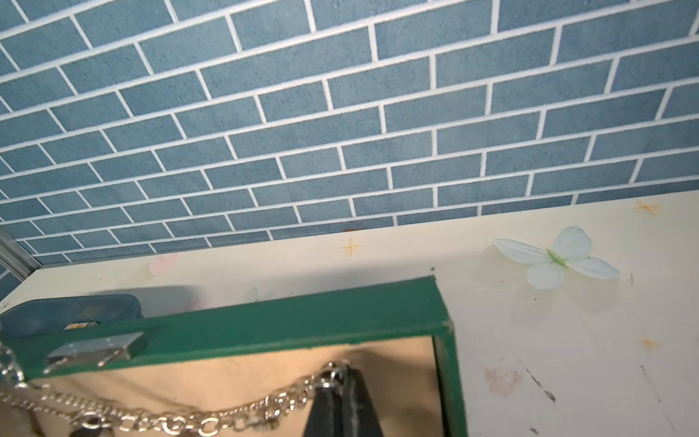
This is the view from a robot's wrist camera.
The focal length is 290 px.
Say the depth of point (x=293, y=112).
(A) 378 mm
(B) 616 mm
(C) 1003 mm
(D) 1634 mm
A

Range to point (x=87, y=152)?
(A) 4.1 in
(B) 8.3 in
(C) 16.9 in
C

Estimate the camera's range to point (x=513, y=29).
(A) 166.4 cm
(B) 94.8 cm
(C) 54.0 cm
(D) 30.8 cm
D

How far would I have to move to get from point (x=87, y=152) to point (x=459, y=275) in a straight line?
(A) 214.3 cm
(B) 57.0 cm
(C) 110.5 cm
B

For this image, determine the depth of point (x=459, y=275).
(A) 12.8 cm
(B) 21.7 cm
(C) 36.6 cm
C

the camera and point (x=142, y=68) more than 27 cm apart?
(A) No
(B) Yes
B

